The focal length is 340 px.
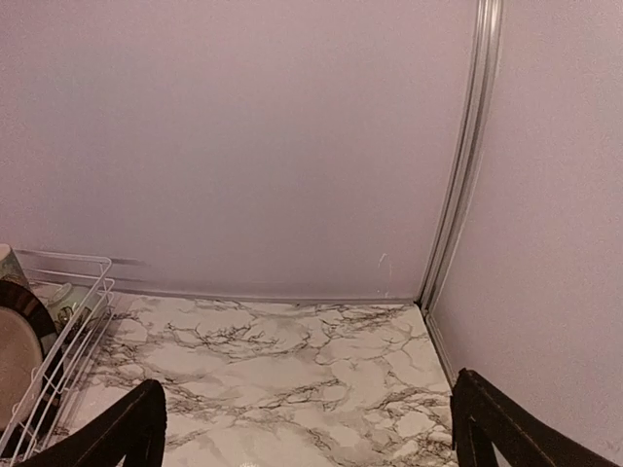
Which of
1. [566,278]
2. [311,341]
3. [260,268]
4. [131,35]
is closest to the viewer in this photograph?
[566,278]

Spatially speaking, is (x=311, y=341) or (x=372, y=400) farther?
(x=311, y=341)

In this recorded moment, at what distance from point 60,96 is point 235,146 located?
327 mm

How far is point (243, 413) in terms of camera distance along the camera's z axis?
0.409m

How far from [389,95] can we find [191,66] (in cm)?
30.1

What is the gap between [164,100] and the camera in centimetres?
45.9

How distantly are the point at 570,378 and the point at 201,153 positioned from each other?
1.920 ft

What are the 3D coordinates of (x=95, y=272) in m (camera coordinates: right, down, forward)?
(-0.432, 0.088, 0.604)

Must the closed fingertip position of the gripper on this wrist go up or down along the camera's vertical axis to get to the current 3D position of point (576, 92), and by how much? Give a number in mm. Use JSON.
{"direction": "up", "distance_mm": 203}

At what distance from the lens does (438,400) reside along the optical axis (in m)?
0.433

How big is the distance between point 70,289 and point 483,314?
0.655 meters

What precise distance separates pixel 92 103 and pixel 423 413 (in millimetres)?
700

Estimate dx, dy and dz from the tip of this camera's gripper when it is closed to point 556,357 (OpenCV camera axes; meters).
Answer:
(0.286, 0.092, 0.193)

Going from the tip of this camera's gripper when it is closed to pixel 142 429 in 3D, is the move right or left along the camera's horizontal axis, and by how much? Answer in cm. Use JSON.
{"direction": "left", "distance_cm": 4.8}

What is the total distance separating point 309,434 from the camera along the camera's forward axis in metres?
0.386

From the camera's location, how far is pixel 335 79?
458mm

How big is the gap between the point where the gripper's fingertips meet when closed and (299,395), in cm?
39.4

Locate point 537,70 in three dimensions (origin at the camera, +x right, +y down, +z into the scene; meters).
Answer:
(0.298, -0.203, 0.320)

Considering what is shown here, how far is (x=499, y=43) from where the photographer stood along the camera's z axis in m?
0.392

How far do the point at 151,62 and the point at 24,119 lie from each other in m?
0.284

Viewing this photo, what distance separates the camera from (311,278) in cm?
62.5

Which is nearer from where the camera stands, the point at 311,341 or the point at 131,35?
the point at 131,35

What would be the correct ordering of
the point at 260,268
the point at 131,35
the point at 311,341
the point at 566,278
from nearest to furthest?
the point at 566,278, the point at 131,35, the point at 311,341, the point at 260,268

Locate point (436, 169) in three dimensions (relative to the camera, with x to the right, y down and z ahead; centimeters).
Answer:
(22.5, -10.3, 53.1)

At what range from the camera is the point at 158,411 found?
0.088 metres

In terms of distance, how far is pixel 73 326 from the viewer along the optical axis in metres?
0.417

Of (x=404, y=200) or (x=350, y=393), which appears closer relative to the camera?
(x=350, y=393)
